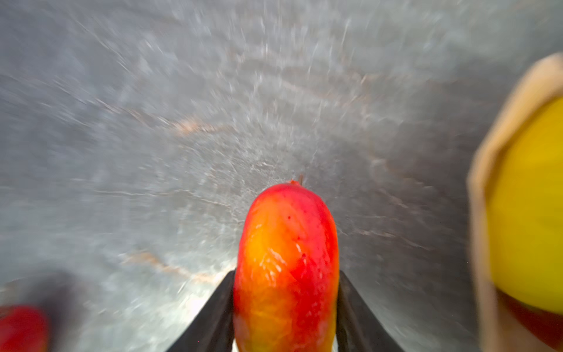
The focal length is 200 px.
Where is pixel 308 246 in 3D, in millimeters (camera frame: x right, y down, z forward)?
(9, 26, 71)

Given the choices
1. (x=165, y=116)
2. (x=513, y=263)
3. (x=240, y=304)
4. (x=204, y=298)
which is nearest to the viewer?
(x=240, y=304)

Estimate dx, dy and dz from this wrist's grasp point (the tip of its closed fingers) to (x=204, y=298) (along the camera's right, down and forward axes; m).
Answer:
(-0.057, 0.039, 0.051)

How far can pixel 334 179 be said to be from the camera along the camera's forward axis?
0.518 feet

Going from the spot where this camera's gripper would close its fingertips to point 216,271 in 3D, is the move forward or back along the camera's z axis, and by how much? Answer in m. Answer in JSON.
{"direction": "forward", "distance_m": 0.054}

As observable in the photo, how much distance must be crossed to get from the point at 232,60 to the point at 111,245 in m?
0.17

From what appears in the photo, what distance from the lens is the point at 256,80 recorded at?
17.2 centimetres

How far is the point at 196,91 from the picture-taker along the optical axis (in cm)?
17.1

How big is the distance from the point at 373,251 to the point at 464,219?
7.4cm

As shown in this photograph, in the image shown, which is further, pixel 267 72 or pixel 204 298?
pixel 267 72

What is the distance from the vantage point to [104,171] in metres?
0.16

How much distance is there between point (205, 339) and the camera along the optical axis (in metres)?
0.06

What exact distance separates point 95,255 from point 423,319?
24.8 centimetres

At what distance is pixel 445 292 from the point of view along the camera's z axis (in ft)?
0.47

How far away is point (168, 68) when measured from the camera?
17.4 cm

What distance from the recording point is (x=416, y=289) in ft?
0.47

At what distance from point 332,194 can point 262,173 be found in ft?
0.19

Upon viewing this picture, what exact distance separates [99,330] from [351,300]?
0.18 meters

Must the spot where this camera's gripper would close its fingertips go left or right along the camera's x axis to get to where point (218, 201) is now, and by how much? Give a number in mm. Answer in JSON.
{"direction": "left", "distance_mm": 51}

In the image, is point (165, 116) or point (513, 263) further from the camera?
point (165, 116)

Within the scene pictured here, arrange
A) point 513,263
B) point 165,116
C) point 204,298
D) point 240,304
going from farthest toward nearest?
point 165,116 > point 204,298 > point 513,263 > point 240,304

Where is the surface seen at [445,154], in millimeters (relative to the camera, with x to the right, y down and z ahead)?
(130, -11, 160)

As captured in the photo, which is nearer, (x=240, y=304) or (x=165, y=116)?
(x=240, y=304)

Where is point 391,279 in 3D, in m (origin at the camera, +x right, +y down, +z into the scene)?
(0.079, 0.077, 0.146)

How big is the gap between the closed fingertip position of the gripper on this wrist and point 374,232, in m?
0.09

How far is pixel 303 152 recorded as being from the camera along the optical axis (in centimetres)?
16.1

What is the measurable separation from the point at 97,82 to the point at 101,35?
45 millimetres
